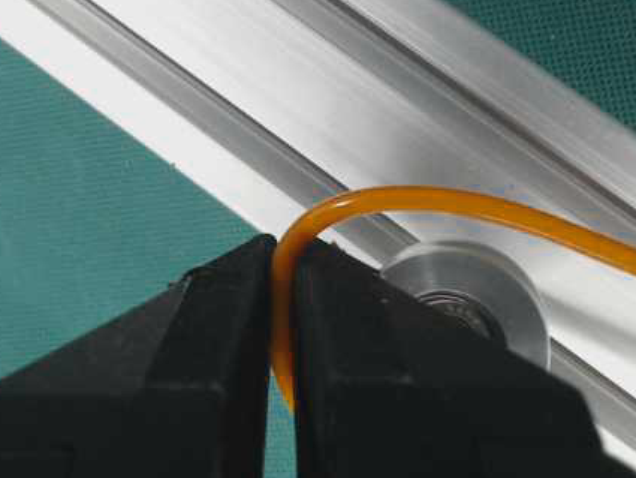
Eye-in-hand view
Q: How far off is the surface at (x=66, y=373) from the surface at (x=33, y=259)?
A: Around 154 mm.
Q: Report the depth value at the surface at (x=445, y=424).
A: The depth is 79 mm.
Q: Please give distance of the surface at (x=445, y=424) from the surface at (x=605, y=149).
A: 100 mm
